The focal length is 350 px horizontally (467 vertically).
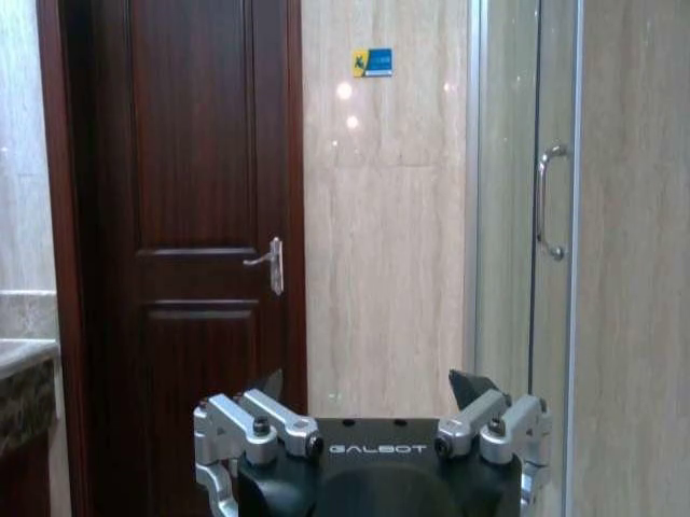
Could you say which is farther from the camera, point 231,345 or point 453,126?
point 231,345

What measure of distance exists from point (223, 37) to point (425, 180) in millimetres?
773

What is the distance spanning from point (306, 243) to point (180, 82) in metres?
0.620

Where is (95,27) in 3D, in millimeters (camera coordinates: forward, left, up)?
(1192, 878, 614)

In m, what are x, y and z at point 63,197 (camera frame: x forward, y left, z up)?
(1.114, 0.925, 0.164)

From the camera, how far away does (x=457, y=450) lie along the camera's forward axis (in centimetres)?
13.6

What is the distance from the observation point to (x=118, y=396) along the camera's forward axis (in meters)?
1.276

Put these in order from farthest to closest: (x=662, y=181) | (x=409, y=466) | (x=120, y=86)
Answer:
(x=120, y=86)
(x=662, y=181)
(x=409, y=466)

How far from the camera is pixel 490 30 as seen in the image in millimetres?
1030

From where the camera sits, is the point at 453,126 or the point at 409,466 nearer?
the point at 409,466

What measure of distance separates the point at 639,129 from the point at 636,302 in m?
0.392

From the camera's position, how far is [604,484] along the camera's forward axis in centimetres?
110.8

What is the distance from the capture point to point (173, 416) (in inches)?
50.58

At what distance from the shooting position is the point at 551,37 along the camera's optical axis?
676 millimetres

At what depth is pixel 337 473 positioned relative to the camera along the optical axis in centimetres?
12.5

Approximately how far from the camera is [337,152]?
1099mm

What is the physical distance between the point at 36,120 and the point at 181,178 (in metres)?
0.465

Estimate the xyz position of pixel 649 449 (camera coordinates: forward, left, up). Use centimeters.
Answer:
(110.0, -94.3, -43.6)

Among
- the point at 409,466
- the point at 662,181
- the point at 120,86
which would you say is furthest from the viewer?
the point at 120,86

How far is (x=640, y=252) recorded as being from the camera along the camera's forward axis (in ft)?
3.500

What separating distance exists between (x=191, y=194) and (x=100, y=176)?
325 mm

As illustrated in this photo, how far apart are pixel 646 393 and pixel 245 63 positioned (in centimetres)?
152.5

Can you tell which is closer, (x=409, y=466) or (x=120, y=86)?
(x=409, y=466)
